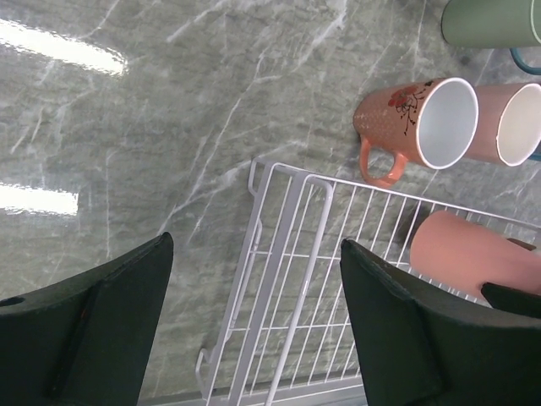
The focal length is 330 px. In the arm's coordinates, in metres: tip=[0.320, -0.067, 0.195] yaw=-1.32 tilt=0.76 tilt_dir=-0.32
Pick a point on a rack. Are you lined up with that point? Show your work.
Rack: pixel (287, 279)
Going straight down, the gripper lands at: (174, 176)
Offset right in the picture ≈ 0.126 m
Offset up in the picture ≈ -0.136 m
Picture right, in the arm's axes = (cos(yaw), sin(yaw)) = (cos(-1.32), sin(-1.32)) = (0.248, -0.969)
Picture up, in the arm's axes = (-sin(yaw), cos(yaw)) = (0.969, 0.248)
Move = offset right × picture right + offset up × picture up = 0.126 × (0.248, -0.969) + (-0.136) × (0.969, 0.248) = (-0.101, -0.156) m
Target = tip + move = (0.320, -0.067) + (-0.101, -0.156) = (0.219, -0.223) m
Length of the move = √((-0.101)² + (-0.156)²) = 0.186 m
Lined up (within 0.02 m)? 0.186 ≥ 0.02, so no
